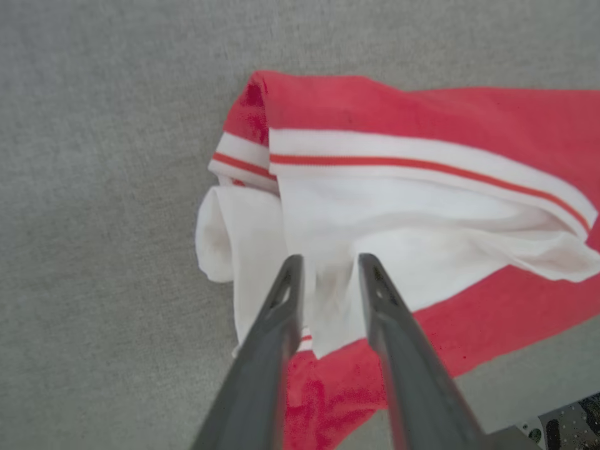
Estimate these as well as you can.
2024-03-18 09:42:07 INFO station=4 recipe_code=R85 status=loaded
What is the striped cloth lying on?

The cloth is lying on a plain grey surface.

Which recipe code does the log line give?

The log line gives the recipe code R85.

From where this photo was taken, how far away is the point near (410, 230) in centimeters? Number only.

13.6

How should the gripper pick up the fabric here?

Pinch a raised fold of the fabric between the fingers and lift it slowly so it doesn't slip out.

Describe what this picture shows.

A gripper with two dark fingers is positioned over a crumpled red and white piece of fabric lying on a grey surface.

